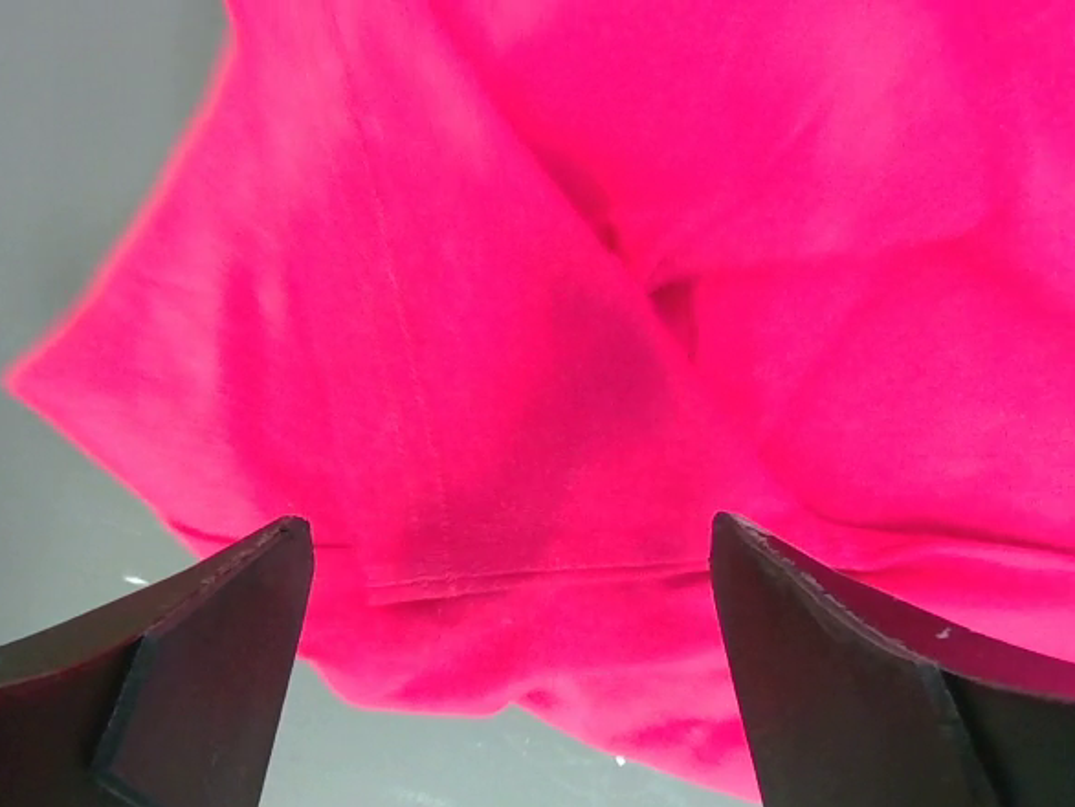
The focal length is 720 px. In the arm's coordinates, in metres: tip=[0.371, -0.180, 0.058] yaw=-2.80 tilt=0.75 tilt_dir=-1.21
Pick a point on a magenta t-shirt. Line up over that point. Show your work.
Magenta t-shirt: pixel (512, 331)
Going straight down, the gripper lands at: (510, 514)
Offset right in the picture ≈ 0.000 m
Offset up in the picture ≈ 0.042 m
Picture right, in the arm's axes = (cos(yaw), sin(yaw)) = (cos(-2.80), sin(-2.80)) = (-0.942, -0.335)
Picture up, in the arm's axes = (-sin(yaw), cos(yaw)) = (0.335, -0.942)
Move = offset right * picture right + offset up * picture up = 0.000 * (-0.942, -0.335) + 0.042 * (0.335, -0.942) = (0.014, -0.040) m
New position = tip + move = (0.371, -0.180) + (0.014, -0.040) = (0.385, -0.220) m
Distance to move = sqrt(0.014^2 + (-0.040)^2) = 0.042 m
Lined up before moving (within 0.02 m)? 0.042 >= 0.02, so no
